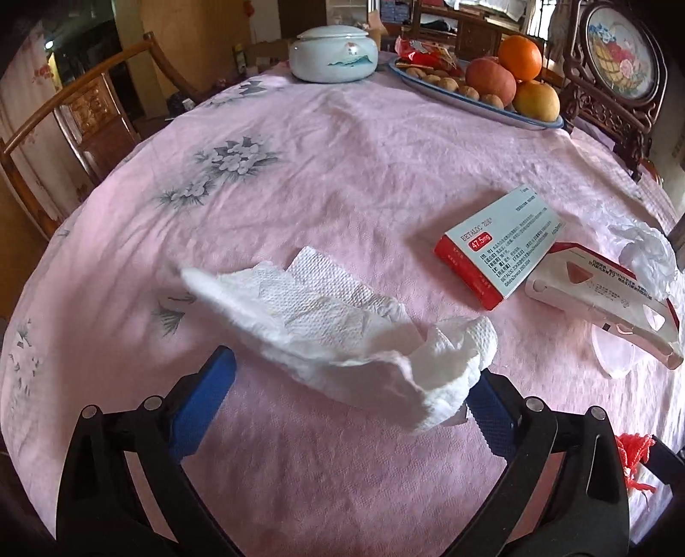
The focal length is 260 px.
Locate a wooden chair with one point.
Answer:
(73, 124)

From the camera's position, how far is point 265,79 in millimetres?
305

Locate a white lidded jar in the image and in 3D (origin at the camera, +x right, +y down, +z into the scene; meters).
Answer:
[332,54], at (-0.015, -0.296, 0.265)

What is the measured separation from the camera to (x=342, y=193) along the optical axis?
0.162 metres

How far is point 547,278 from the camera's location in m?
0.111

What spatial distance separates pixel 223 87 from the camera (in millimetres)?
1377

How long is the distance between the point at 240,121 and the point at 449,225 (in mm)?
235

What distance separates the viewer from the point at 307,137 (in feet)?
0.675

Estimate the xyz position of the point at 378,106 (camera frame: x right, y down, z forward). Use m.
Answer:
(0.038, -0.182, 0.245)

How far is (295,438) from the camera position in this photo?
8.9 cm

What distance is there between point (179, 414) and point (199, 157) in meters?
0.218

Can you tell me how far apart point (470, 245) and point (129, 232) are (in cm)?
23.1

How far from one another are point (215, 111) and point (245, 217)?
0.652 ft

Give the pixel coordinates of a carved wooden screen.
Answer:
[617, 73]

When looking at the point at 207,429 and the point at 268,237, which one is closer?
the point at 207,429

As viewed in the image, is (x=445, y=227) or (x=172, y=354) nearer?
(x=172, y=354)

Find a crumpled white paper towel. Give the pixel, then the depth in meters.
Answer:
(338, 330), 0.112 meters

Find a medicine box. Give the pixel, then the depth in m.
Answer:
[499, 253], 0.118 m

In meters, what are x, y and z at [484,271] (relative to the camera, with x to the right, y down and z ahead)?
(0.066, -0.001, 0.112)

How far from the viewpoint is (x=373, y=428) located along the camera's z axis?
0.300 ft

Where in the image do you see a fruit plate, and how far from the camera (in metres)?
(471, 99), 0.244 metres

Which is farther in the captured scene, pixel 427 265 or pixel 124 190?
pixel 124 190

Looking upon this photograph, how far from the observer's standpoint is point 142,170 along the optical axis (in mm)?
181
